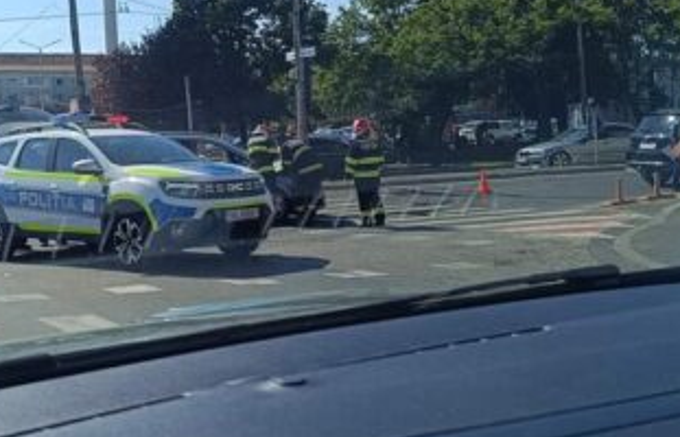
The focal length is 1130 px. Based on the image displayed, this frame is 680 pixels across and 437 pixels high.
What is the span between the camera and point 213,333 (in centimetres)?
331

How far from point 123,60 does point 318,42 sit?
10641mm

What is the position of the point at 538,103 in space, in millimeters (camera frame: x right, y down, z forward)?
(9635, -5621, 56218)

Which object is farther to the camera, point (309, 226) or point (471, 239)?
point (309, 226)

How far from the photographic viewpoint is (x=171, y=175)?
1272 cm

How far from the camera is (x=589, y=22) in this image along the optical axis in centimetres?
5312

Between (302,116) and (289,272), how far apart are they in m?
21.0

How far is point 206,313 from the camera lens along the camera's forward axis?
12.4ft

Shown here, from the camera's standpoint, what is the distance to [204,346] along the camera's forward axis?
3208 millimetres

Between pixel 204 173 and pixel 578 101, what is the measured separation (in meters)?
45.5

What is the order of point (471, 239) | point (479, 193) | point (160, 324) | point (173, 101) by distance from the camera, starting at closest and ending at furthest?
point (160, 324), point (471, 239), point (479, 193), point (173, 101)

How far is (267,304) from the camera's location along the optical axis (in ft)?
12.8

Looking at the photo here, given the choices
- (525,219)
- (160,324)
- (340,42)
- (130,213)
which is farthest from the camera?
(340,42)

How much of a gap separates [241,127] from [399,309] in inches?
1881

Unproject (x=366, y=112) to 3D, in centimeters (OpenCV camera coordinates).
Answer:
(121, -496, 5314)

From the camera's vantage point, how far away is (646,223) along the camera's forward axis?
15.4 metres

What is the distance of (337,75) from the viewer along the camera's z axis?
5349 cm

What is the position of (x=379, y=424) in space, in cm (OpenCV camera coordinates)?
(8, 41, 230)

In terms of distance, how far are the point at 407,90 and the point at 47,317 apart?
143 feet

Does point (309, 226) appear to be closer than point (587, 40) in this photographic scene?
Yes

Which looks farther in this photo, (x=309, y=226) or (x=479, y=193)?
(x=479, y=193)

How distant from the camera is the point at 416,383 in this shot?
103 inches

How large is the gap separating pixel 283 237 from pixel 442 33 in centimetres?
3832
